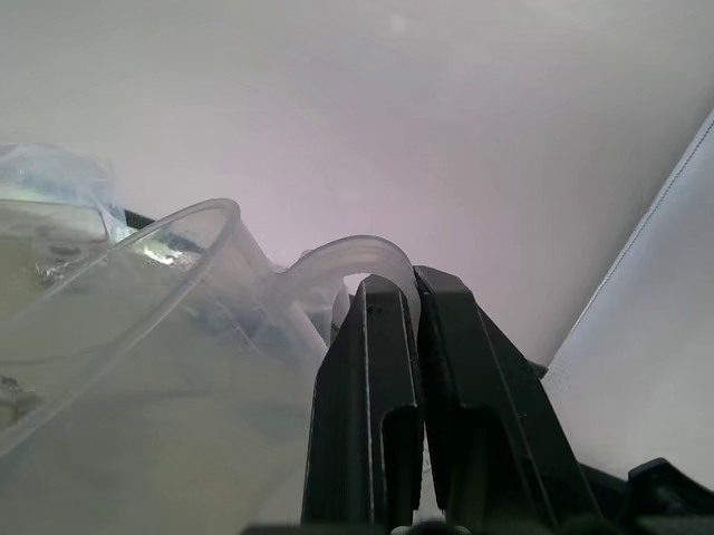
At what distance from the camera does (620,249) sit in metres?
0.75

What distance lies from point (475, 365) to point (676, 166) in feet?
2.60

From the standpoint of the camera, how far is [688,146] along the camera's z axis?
0.66 metres

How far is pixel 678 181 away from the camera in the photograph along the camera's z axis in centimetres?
67.5

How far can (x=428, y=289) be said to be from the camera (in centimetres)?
8.0

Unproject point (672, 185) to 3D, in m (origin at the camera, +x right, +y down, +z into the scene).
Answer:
(0.498, -0.126, 0.678)

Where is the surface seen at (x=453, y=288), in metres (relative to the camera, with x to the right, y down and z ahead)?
(0.019, 0.004, 0.080)

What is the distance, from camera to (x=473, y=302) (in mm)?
77

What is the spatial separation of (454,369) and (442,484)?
0.02 meters

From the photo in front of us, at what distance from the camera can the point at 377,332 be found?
0.228 feet

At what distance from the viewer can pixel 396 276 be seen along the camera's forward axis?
86 mm

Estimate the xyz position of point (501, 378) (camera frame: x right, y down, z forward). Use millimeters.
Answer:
(22, 16, 63)

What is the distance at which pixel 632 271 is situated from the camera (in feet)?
2.44

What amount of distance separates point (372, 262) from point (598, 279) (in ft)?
2.67

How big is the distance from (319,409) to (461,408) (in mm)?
20

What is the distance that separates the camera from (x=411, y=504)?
0.07 meters

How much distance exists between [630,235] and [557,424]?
80.9 centimetres
